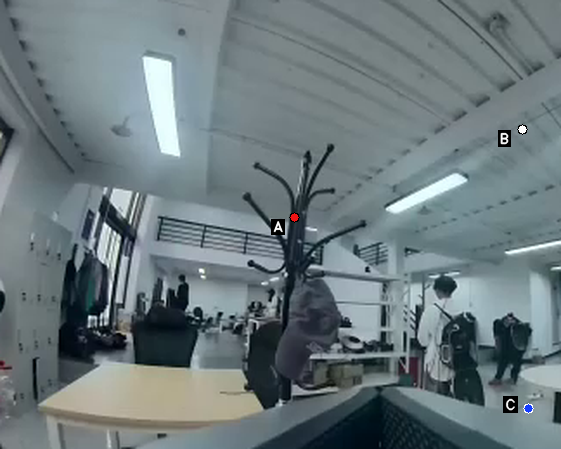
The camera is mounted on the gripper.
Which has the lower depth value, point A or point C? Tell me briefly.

Depth-wise, of point A and point C, the nearer is point A.

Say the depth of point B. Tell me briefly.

In camera coordinates, point B has a depth of 1.58 m.

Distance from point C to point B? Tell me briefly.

distance from point B to point C is roughly 3.26 m

